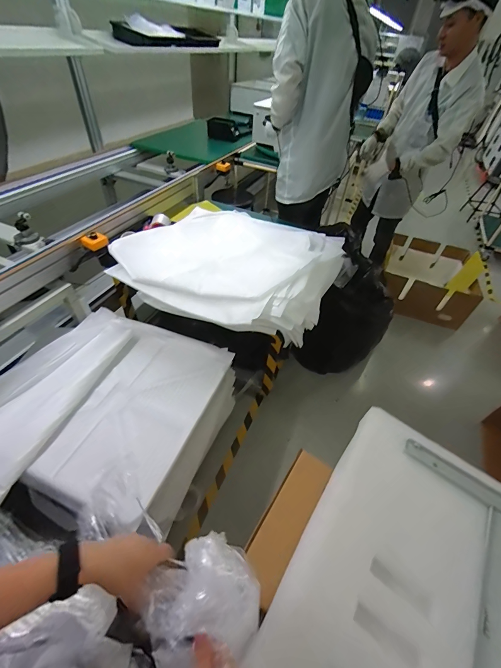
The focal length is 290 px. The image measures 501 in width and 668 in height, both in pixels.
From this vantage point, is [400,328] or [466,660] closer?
[466,660]

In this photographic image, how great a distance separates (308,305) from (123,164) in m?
2.02

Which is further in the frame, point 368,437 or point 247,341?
point 247,341

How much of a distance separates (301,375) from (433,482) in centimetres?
127.0

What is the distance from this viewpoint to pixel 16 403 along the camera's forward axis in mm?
1093

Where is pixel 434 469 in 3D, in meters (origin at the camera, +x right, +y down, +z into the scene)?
(0.475, 0.351, 0.755)

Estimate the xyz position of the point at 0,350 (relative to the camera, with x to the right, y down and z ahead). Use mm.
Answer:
(-1245, 84, 1455)

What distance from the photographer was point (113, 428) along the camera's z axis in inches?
41.95

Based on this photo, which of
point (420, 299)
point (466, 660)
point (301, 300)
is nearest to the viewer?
point (466, 660)

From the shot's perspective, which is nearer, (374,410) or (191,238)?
(374,410)

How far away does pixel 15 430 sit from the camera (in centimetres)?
101.5

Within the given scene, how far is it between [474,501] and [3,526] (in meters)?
1.52

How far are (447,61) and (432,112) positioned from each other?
218mm

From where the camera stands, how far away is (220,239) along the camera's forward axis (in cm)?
138.1

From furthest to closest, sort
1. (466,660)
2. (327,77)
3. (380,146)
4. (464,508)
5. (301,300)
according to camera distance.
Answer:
(380,146), (327,77), (301,300), (464,508), (466,660)

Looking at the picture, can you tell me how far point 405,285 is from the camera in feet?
7.88

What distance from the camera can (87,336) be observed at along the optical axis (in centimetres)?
134.4

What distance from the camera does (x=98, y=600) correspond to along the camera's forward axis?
1012 mm

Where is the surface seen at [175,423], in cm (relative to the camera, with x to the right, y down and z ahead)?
(-27.9, 33.4, 109.3)

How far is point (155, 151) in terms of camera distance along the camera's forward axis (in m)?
2.42

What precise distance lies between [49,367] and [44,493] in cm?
51.2

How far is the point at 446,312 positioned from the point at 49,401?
9.117 feet

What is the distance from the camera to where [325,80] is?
1.34m
